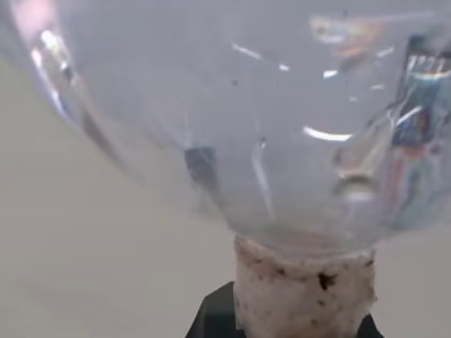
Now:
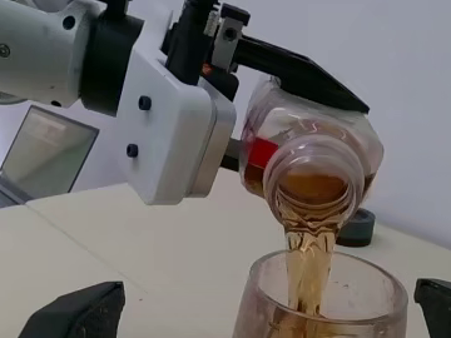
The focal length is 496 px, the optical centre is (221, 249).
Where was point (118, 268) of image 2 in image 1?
out of view
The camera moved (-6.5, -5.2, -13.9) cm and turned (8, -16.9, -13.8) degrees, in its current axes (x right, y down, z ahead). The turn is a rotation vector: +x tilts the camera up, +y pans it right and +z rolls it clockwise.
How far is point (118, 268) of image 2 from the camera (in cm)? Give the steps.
Match in image 1: out of view, so can't triangulate
Depth by eye ≈ 55.1 cm
